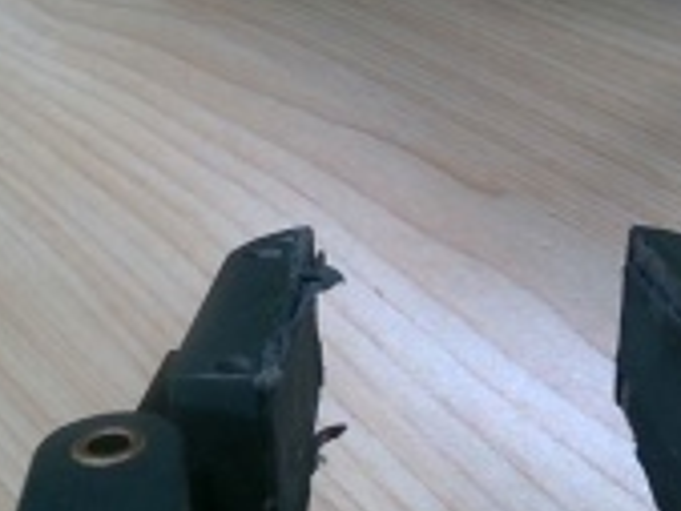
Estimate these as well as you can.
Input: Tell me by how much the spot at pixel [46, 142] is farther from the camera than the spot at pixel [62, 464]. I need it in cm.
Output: 18.1cm
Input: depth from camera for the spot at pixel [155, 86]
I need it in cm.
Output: 24.8cm
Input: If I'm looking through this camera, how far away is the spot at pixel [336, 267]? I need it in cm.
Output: 19.6cm
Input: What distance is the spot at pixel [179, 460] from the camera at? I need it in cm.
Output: 7.1cm
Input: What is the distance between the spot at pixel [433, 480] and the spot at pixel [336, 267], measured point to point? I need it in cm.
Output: 5.4cm
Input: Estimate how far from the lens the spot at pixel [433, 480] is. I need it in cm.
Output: 16.4cm
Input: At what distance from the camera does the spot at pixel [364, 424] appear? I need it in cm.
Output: 17.5cm
